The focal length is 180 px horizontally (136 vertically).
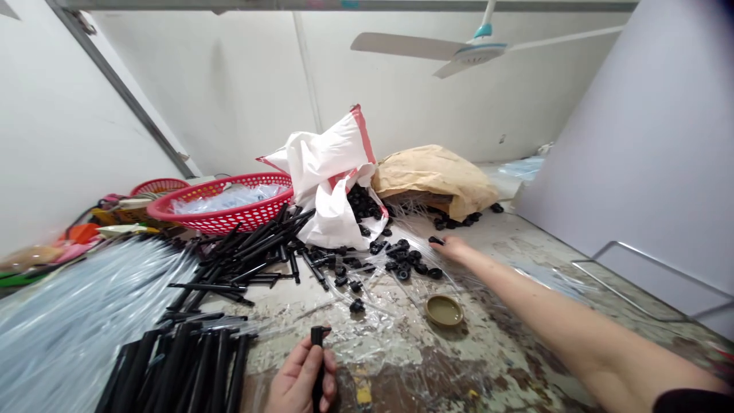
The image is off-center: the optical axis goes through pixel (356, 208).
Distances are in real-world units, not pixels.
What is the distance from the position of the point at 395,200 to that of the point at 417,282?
1.191 ft

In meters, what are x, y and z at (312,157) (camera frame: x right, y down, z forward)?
(-0.125, -0.194, 0.521)

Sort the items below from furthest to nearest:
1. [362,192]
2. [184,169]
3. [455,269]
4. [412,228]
[184,169] > [362,192] > [412,228] > [455,269]

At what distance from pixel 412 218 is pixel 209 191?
2.612 ft

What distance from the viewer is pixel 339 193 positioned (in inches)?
16.32

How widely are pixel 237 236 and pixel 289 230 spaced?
0.581 feet

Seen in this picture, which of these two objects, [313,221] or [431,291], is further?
[313,221]

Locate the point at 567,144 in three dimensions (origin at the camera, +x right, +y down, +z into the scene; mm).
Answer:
(537, -216, 462)

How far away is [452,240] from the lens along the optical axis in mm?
410

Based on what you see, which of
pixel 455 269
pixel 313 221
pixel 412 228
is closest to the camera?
pixel 455 269

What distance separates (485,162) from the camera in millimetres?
1341

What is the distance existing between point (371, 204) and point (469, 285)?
37.4 cm

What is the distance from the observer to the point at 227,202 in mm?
635

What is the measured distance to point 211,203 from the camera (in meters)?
0.612

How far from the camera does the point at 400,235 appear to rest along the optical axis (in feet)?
1.781

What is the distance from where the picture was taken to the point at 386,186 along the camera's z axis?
0.605m

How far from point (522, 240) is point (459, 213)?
189 mm

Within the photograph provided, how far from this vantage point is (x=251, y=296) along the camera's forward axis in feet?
1.238

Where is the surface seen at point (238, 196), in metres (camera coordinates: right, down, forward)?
(-0.441, -0.064, 0.684)

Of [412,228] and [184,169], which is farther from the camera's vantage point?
[184,169]

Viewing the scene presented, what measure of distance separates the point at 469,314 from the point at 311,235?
0.381m

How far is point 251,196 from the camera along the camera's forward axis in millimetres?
680

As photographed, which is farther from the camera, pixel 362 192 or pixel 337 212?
pixel 362 192
